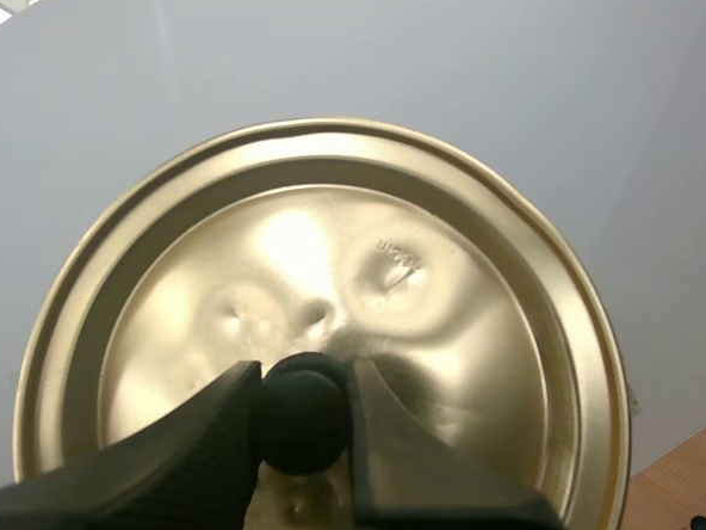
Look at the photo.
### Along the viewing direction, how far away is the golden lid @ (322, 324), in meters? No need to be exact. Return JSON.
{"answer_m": 0.14}

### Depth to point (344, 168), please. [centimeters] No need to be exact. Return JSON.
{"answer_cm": 14}

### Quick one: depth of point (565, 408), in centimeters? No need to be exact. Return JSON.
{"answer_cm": 13}

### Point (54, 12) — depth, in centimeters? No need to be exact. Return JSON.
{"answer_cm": 36}

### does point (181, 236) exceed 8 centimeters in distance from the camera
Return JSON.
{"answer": true}

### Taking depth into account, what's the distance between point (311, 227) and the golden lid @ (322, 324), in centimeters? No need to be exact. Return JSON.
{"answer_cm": 3}

